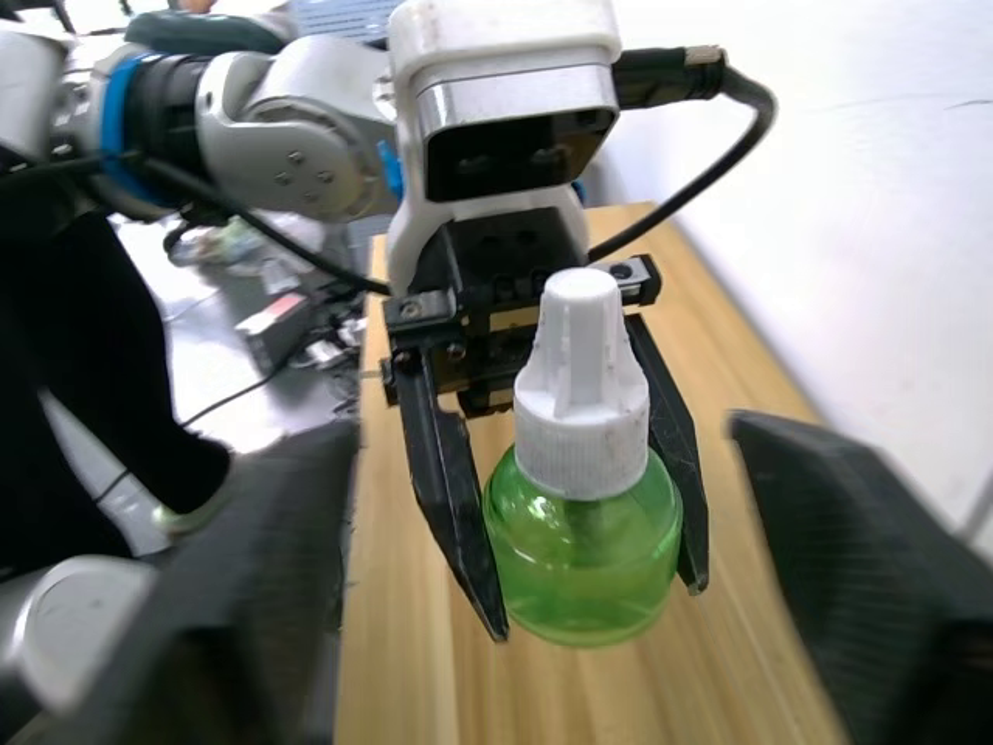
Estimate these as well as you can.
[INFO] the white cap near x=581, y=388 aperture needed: 0.023 m
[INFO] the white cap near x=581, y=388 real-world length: 0.041 m
